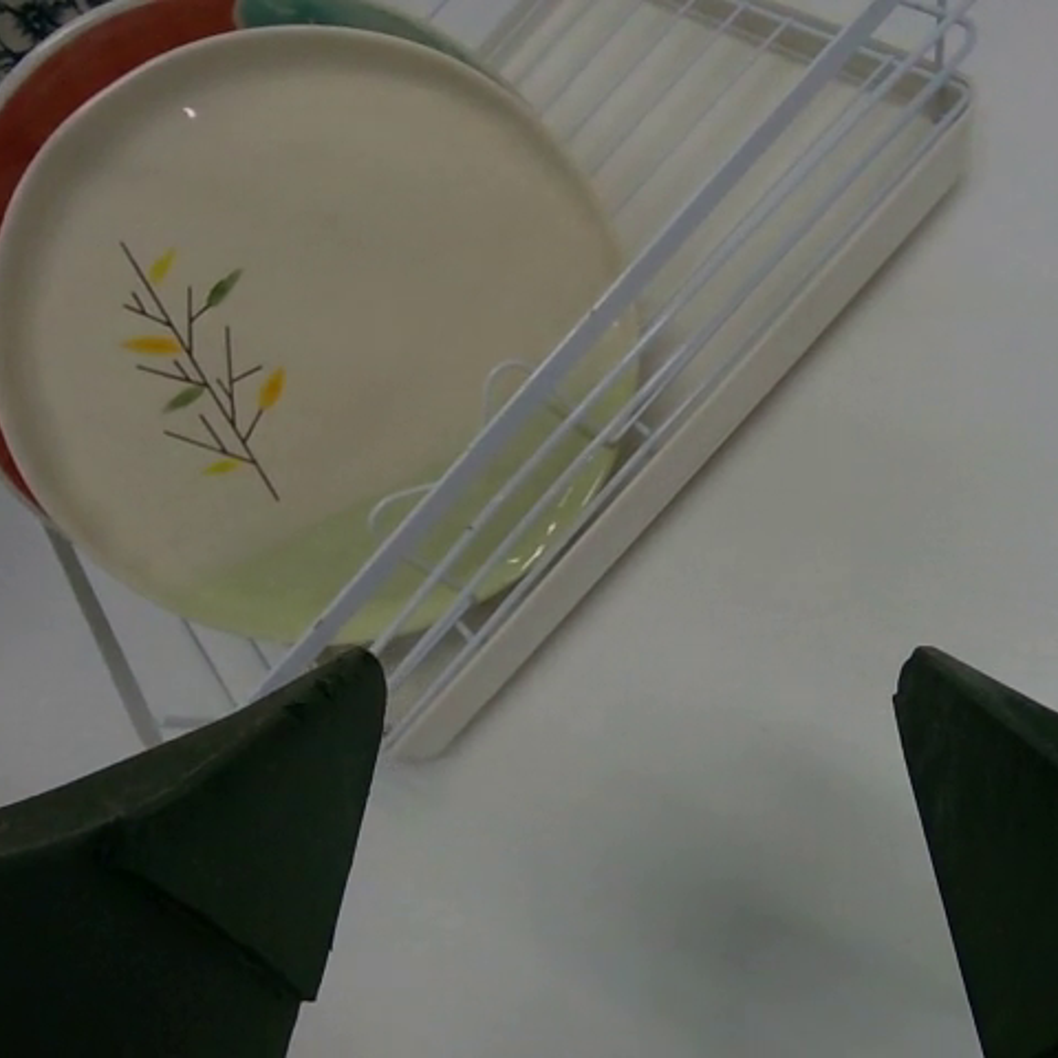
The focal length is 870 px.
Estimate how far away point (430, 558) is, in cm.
32.7
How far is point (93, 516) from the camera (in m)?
0.275
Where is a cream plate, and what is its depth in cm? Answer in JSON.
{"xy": [278, 254], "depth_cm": 26.9}
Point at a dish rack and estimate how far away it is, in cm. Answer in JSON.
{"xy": [763, 144], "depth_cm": 26.5}
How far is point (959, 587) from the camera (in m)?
0.327
